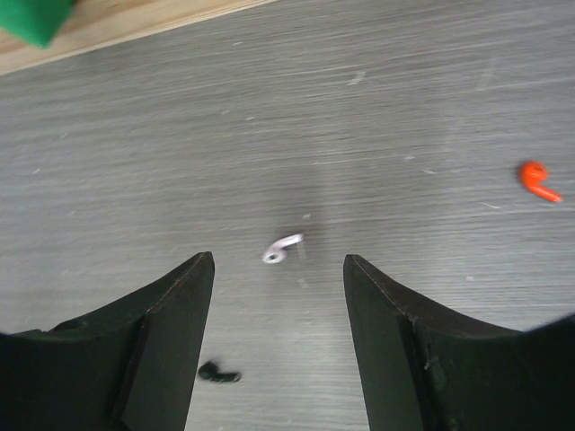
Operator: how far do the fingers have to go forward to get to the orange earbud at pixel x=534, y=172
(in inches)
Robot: 3.7 in
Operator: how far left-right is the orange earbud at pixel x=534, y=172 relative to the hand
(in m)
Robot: right 0.173 m
